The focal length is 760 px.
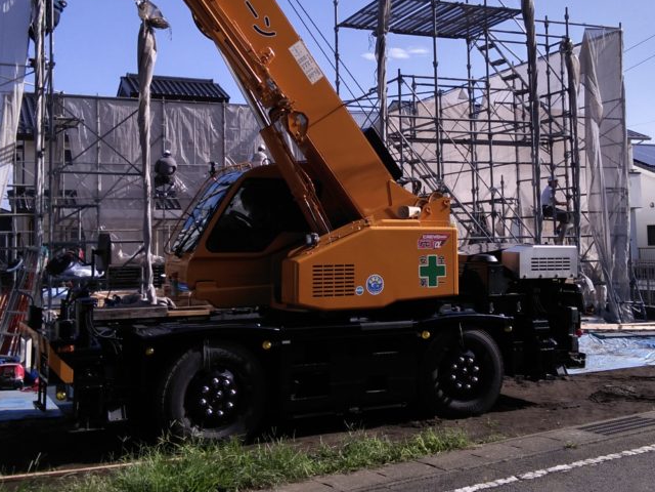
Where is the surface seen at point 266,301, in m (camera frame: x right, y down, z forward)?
(-0.63, 0.58, 8.10)

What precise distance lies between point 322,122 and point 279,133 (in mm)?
460

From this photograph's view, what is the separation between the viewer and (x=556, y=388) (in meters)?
9.92

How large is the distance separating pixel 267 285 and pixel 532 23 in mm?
9774

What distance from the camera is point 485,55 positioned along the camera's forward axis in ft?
54.0

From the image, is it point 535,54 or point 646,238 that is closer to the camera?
point 535,54

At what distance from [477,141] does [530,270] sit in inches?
286

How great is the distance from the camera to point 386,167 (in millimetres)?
8134

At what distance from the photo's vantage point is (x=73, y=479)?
19.9ft

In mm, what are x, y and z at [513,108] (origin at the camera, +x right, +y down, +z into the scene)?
(4100, -3038, 16573)

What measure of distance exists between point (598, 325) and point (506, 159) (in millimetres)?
6668

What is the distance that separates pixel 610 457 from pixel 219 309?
3.91m

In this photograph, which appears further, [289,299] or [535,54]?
[535,54]

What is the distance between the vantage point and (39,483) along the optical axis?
19.7 ft

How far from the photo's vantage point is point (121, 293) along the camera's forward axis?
32.6ft

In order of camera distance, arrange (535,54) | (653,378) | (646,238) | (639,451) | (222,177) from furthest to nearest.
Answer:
1. (646,238)
2. (535,54)
3. (653,378)
4. (222,177)
5. (639,451)

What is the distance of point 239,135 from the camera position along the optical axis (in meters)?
17.5

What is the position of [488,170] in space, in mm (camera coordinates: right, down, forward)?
(4227, -1976, 19802)

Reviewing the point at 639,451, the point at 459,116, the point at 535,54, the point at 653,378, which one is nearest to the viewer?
the point at 639,451

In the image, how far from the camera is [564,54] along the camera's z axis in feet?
55.5

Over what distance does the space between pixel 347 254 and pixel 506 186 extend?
13612 mm

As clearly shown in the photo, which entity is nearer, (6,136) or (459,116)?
(6,136)

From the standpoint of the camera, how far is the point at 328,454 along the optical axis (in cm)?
651
